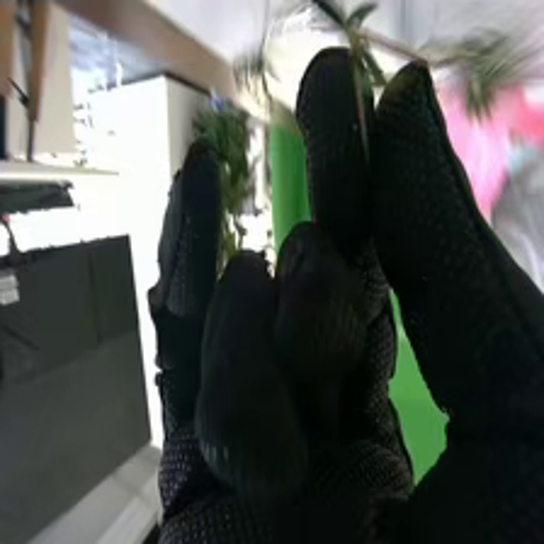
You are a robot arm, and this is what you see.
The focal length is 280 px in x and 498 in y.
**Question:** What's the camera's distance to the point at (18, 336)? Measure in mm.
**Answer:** Approximately 590 millimetres

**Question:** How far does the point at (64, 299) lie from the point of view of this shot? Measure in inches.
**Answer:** Approximately 25.5 inches

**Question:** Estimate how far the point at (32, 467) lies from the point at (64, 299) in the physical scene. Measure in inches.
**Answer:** Approximately 8.4 inches

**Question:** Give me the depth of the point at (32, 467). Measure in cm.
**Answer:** Approximately 60.5 centimetres

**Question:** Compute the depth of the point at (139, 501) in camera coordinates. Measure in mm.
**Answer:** Approximately 2701 millimetres

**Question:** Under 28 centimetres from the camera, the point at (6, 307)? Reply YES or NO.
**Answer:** NO

